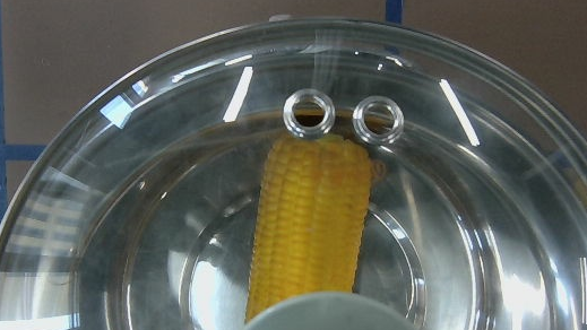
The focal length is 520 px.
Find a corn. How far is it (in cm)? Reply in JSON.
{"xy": [305, 227], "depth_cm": 23.3}
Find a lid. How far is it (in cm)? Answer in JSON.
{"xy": [129, 259], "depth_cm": 23.4}
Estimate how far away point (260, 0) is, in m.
0.310
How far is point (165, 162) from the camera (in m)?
0.204
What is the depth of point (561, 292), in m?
0.206
